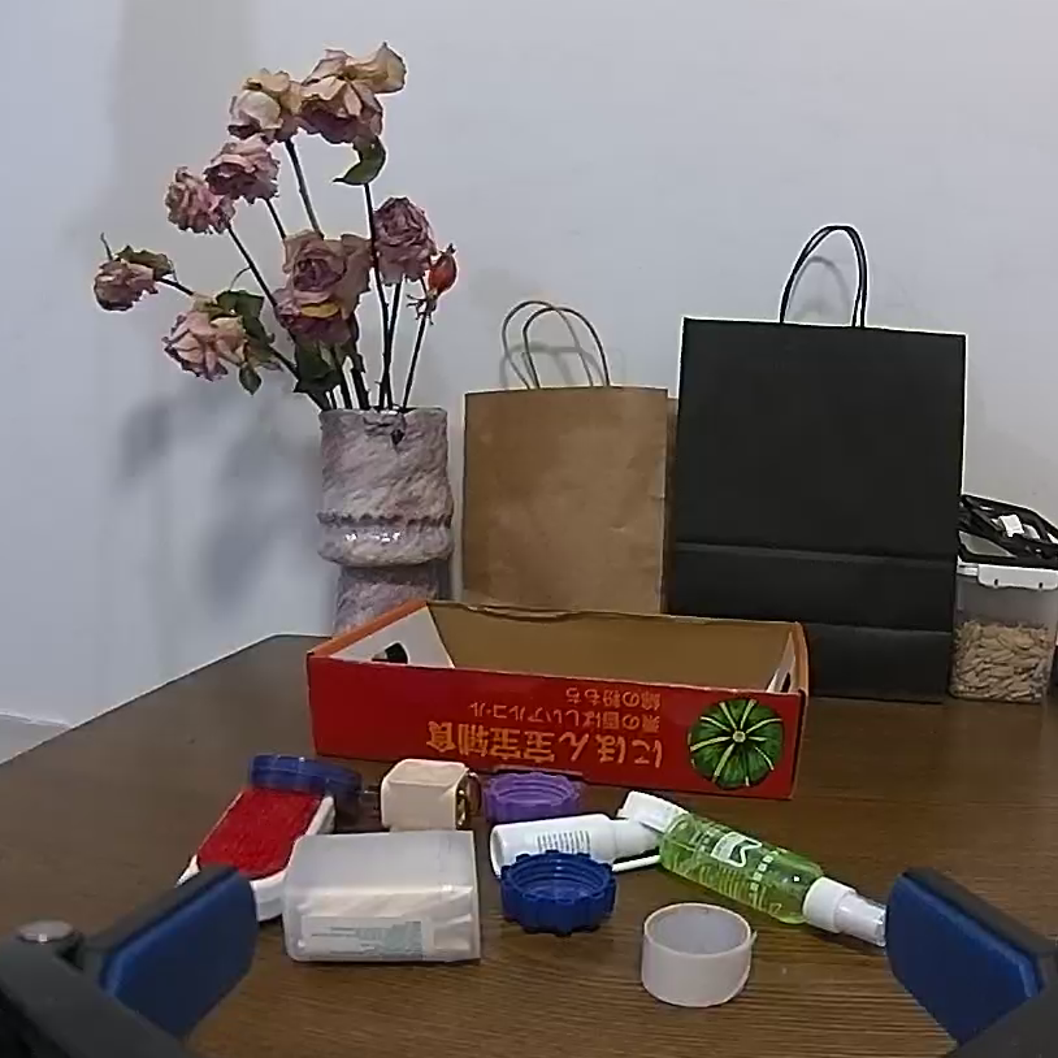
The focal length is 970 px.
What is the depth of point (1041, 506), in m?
0.880
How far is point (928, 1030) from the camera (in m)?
0.350
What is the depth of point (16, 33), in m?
0.959
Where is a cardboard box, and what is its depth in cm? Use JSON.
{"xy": [625, 702], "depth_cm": 59.5}
